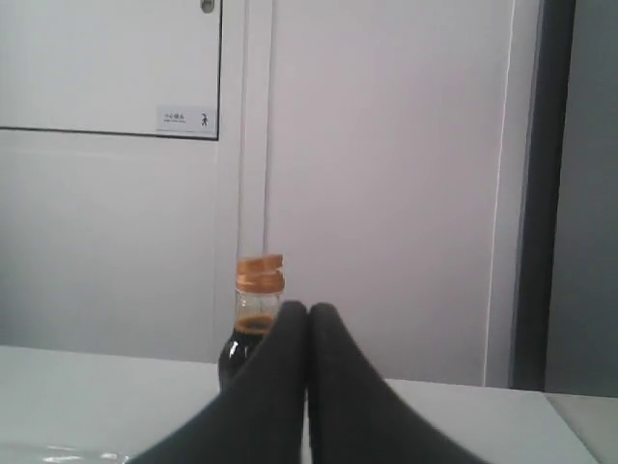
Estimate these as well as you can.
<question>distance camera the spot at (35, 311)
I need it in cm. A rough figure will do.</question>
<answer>Somewhere near 120 centimetres.</answer>
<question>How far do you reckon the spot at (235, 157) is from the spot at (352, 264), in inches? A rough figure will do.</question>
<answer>That's roughly 15 inches.</answer>
